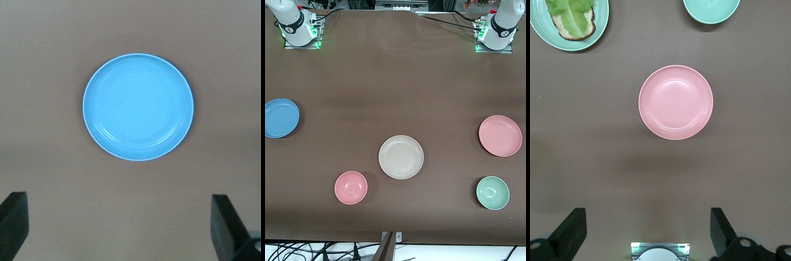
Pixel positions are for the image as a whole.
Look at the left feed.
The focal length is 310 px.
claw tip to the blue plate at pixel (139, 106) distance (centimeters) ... 41
